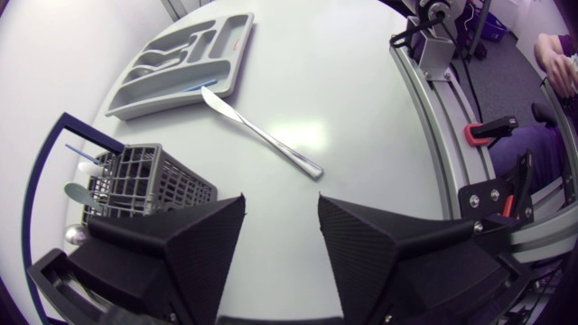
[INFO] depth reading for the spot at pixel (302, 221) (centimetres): 22.4
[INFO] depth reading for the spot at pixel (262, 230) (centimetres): 22.9
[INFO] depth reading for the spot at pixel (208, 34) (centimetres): 41.8
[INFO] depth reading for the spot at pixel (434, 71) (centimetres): 22.2
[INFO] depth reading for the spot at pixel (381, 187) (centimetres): 21.9
